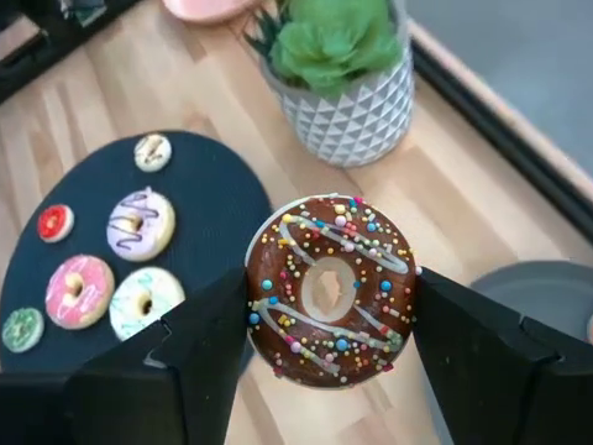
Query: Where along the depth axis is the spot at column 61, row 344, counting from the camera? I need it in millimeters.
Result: roughly 463mm
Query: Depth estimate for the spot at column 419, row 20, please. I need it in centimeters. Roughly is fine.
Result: roughly 155cm
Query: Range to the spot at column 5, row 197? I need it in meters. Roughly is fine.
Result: roughly 0.59m
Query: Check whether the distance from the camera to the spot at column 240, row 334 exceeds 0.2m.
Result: no
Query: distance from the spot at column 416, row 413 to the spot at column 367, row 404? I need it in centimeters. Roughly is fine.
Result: roughly 4cm
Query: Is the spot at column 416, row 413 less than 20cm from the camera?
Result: no
